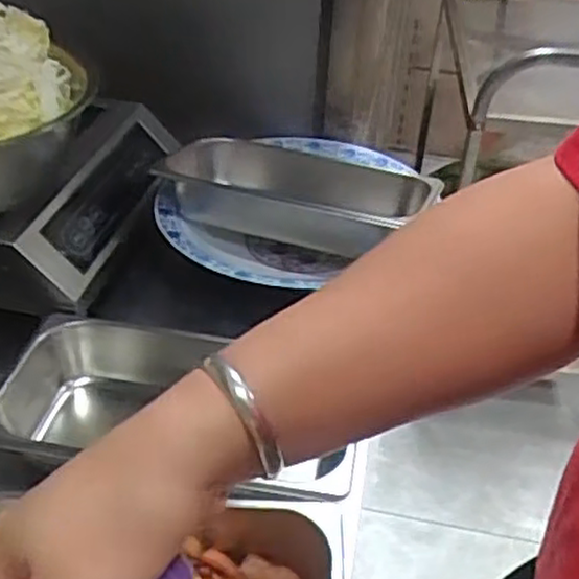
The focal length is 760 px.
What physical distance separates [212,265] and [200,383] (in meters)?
0.542

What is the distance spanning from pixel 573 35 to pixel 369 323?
2082mm

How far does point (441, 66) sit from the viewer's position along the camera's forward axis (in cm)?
276.7

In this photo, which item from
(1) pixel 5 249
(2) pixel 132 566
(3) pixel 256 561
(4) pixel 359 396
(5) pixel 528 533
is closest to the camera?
(2) pixel 132 566

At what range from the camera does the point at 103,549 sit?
0.896 ft

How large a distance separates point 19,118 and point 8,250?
0.411ft

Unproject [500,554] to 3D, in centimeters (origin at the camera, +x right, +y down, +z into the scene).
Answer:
(43.0, 54.2, 153.9)

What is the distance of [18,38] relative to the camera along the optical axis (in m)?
0.780

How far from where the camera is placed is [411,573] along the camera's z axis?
148.4cm

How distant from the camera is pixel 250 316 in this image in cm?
88.9

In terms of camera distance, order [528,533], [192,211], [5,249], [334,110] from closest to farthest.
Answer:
[5,249]
[192,211]
[334,110]
[528,533]

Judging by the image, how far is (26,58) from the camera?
0.777 meters

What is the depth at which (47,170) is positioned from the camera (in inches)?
31.93

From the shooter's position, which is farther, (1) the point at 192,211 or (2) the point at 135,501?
(1) the point at 192,211

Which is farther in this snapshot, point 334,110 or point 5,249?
point 334,110

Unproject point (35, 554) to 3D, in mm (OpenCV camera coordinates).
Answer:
(-92, 95, 276)

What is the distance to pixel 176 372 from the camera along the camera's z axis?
77.3 centimetres

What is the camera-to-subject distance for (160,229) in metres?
0.898

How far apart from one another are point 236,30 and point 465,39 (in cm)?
109.7

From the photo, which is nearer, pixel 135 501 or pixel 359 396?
pixel 135 501

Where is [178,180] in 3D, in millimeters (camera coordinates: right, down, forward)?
(-128, -125, 879)

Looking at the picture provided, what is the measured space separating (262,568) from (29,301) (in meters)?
0.365
